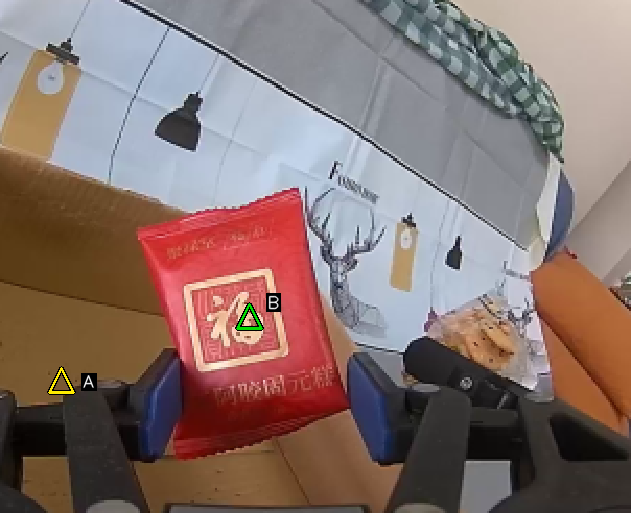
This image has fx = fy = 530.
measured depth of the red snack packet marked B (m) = 0.152
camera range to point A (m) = 0.305
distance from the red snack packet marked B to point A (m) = 0.220
